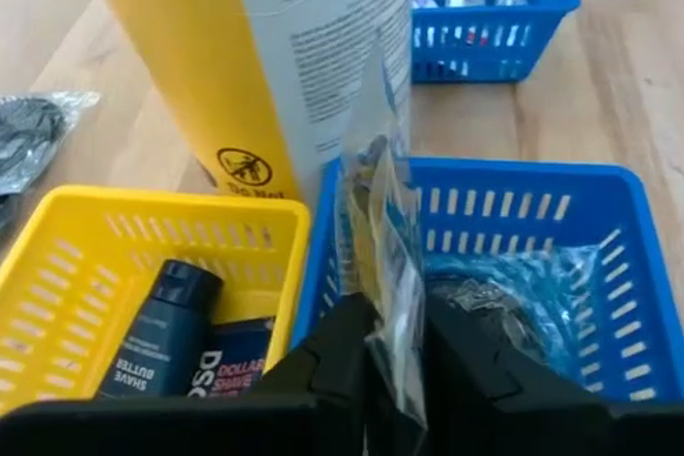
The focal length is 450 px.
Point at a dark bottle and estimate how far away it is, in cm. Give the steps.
Pixel: (151, 371)
Opposite edges: (132, 323), (199, 357)
Size in pixels = √((199 - 132)² + (357 - 323)²) = 75 px
Physical size ≈ 3.0 cm
Depth = focal length × physical size / size in pixels = 450 × 3.0 / 75 = 18.0 cm
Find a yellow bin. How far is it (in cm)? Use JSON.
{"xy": [37, 345], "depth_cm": 17.3}
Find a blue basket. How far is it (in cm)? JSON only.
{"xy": [487, 199], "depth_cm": 17.7}
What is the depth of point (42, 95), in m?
0.310
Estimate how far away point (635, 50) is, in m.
0.271
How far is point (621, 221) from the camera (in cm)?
15.7
